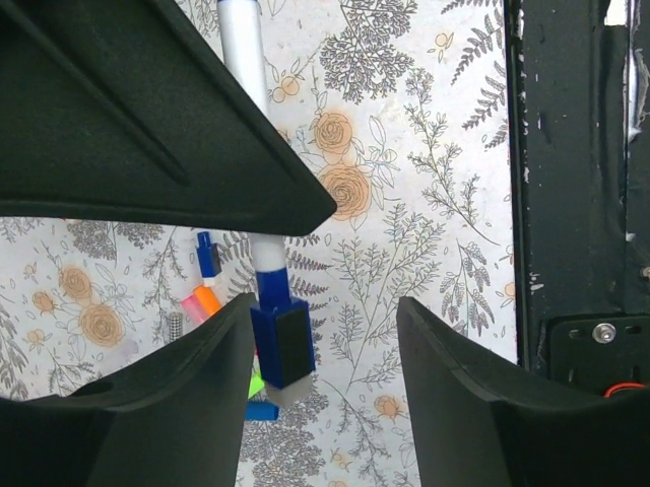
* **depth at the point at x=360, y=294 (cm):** 32.5
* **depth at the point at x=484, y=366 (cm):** 8.5
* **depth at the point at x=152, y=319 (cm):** 36.2
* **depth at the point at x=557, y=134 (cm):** 27.5
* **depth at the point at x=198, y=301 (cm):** 34.4
